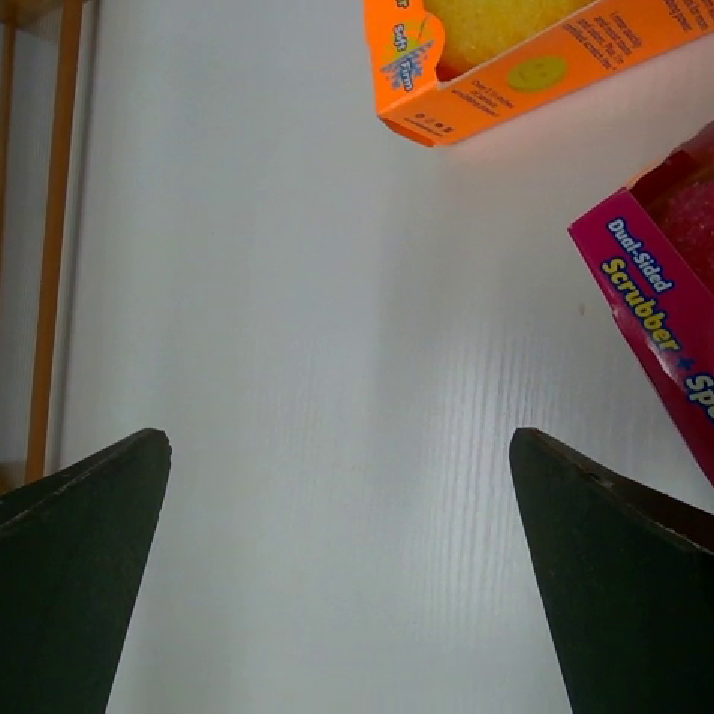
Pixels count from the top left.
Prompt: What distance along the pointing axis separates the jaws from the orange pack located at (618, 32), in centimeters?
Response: Roughly 9.9 centimeters

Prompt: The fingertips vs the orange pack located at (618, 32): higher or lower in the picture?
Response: Lower

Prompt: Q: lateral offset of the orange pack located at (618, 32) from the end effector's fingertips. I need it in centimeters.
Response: 8.1 centimeters to the right

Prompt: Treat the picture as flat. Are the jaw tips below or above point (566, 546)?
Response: Above

